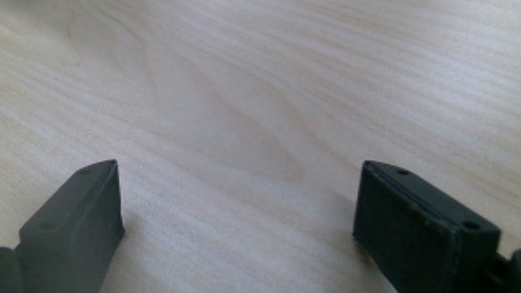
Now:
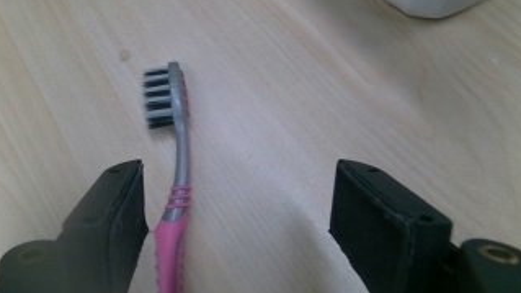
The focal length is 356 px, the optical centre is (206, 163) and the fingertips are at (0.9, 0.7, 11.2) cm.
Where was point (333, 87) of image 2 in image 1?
out of view
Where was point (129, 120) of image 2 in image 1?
out of view
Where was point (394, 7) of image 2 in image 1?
out of view
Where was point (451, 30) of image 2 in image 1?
out of view
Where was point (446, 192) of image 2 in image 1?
[93, 103]
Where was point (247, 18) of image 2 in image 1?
out of view
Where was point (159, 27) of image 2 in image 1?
out of view
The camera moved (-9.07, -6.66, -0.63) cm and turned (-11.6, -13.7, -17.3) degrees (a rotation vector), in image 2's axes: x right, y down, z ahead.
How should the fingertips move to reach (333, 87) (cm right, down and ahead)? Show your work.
Same point in image 1: out of view, so can't triangulate
Depth ≈ 15.5 cm
Right of the camera = (x - centre x) × depth / focal length = (333 - 206) × 15.5 / 356 = 5.5 cm
Down from the camera = (y - centre y) × depth / focal length = (87 - 163) × 15.5 / 356 = -3.3 cm
From the fingertips = (right, down, depth) - fingertips = (5.5, -3.3, 15.5) - (0.9, 0.7, 11.2) = (4.6, -4.0, 4.3) cm
Would the fingertips close on that exact spot? no
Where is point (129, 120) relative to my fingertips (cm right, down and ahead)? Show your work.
Same point in image 1: out of view, so can't triangulate
Depth ≈ 16.1 cm
Right of the camera = (x - centre x) × depth / focal length = (129 - 206) × 16.1 / 356 = -3.5 cm
Down from the camera = (y - centre y) × depth / focal length = (120 - 163) × 16.1 / 356 = -1.9 cm
From the fingertips = (right, down, depth) - fingertips = (-3.5, -1.9, 16.1) - (0.9, 0.7, 11.2) = (-4.4, -2.6, 4.9) cm
Would the fingertips close on that exact spot? no
